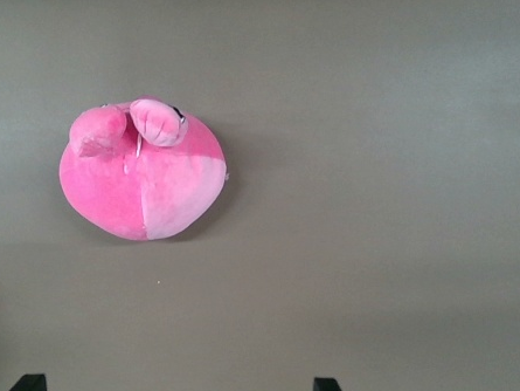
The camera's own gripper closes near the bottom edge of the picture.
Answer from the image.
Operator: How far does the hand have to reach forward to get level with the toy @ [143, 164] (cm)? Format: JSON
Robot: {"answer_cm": 29.6}
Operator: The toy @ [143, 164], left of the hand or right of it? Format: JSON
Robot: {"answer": "left"}
